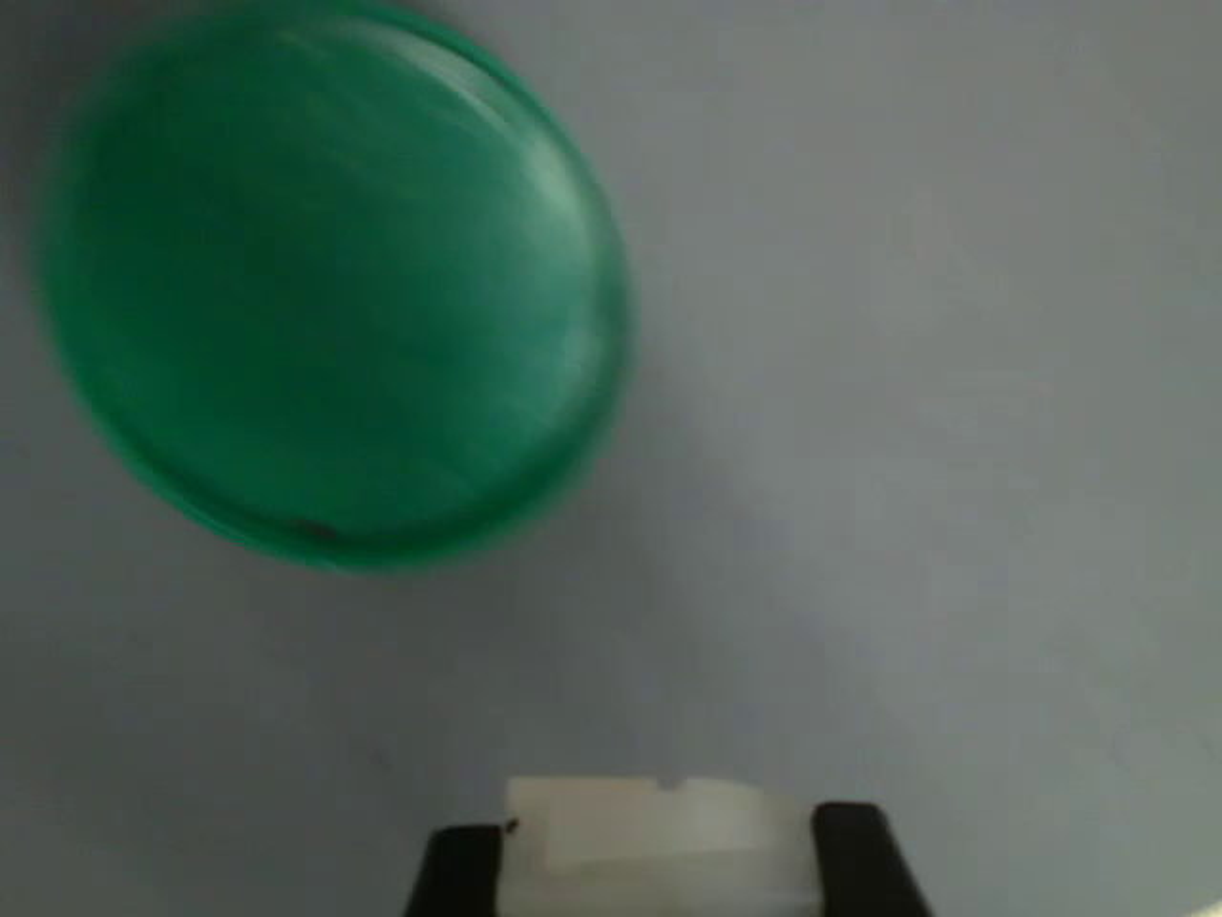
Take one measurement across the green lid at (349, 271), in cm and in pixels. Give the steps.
Physical span ≈ 8.6 cm
Endpoints: (106, 429), (561, 134)
Span in pixels = √((561 - 106)² + (429 - 134)²) = 542 px
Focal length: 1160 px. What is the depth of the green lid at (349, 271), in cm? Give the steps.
Depth = focal length · physical span / span in pixels = 1160 · 8.6 / 542 = 18.4 cm
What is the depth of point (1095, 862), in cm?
23.7
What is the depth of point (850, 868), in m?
0.098
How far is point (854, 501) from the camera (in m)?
0.204
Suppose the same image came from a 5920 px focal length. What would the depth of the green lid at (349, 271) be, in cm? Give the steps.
Depth = focal length · physical span / span in pixels = 5920 · 8.6 / 542 = 93.9 cm
